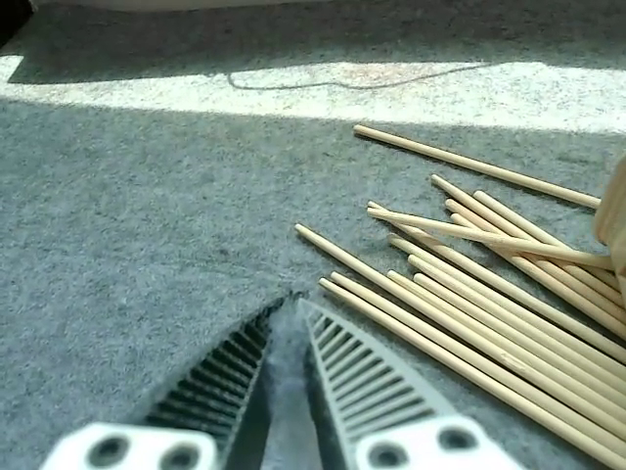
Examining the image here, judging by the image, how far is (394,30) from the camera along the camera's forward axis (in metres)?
0.372

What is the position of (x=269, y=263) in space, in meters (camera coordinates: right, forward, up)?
(-0.024, 0.245, -0.016)

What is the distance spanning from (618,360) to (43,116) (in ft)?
1.438

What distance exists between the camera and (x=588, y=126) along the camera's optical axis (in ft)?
0.882

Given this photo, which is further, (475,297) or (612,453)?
(475,297)

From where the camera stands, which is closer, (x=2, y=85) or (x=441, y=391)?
(x=441, y=391)

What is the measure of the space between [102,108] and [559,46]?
362mm

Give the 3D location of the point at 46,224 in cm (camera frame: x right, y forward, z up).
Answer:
(-17.8, 29.5, 0.7)

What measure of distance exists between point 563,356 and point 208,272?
7.01 inches

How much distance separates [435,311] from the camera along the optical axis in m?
0.207

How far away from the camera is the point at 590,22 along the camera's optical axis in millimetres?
334

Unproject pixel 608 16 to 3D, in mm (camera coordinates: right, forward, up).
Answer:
(227, 335, 168)

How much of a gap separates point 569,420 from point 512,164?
0.478 feet

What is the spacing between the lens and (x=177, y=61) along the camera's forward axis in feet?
1.320

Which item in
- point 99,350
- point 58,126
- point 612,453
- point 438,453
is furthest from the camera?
point 58,126

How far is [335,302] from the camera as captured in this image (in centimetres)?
22.3

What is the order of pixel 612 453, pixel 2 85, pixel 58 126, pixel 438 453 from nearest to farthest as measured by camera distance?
pixel 438 453
pixel 612 453
pixel 58 126
pixel 2 85

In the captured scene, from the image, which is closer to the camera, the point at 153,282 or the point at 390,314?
the point at 390,314

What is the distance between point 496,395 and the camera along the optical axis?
0.182m

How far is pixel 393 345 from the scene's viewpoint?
205mm

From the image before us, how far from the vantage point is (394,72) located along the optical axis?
0.336 metres

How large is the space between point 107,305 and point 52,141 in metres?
0.184

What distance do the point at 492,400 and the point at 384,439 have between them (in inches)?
5.08
